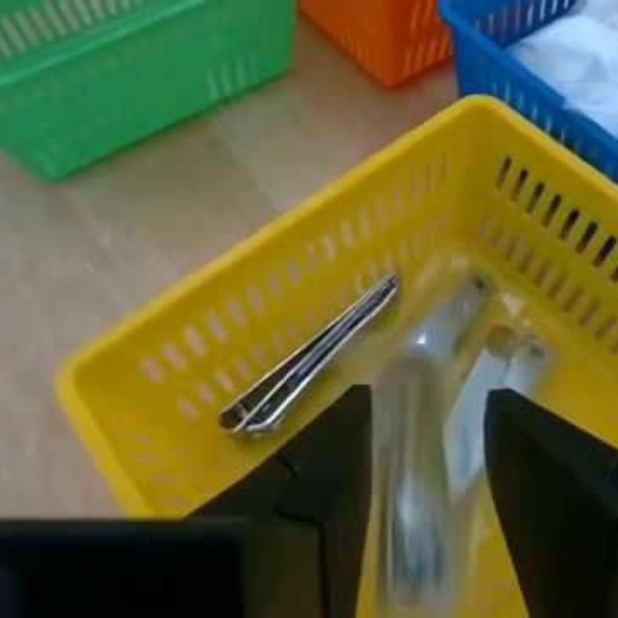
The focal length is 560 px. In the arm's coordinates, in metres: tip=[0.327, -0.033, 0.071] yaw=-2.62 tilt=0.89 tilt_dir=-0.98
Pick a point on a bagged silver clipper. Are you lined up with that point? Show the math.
Bagged silver clipper: pixel (424, 438)
Where the gripper would land if lowered straight down: (424, 487)
Error right in the picture ≈ 0.000 m
Error up in the picture ≈ 0.015 m
Picture right, in the arm's axes = (cos(yaw), sin(yaw)) = (cos(-2.62), sin(-2.62)) = (-0.867, -0.498)
Picture up, in the arm's axes = (-sin(yaw), cos(yaw)) = (0.498, -0.867)
Move = error right × picture right + error up × picture up = 0.000 × (-0.867, -0.498) + 0.015 × (0.498, -0.867) = (0.007, -0.013) m
Target = tip + move = (0.327, -0.033) + (0.007, -0.013) = (0.334, -0.046) m
Length of the move = √(0.007² + (-0.013)²) = 0.015 m
Lined up (within 0.02 m)? 0.015 < 0.02, so yes
